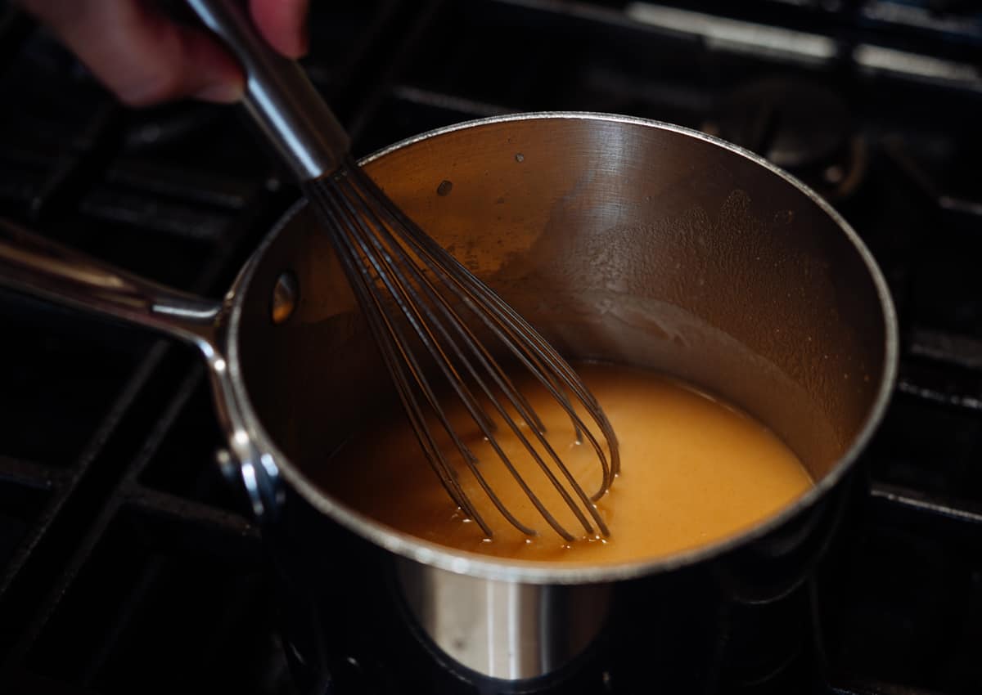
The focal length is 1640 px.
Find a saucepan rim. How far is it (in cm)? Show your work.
Location: (548, 567)
Edges: (254, 440), (892, 371)
Span in pixels = √((892 − 254)² + (440 − 371)²) = 642 px
Real span ≈ 13.9 cm
Depth = focal length × real span ÷ span in pixels = 1640 × 13.9 ÷ 642 = 35.5 cm
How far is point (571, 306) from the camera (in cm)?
52.1
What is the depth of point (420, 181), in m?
0.461
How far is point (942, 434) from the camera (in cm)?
52.6
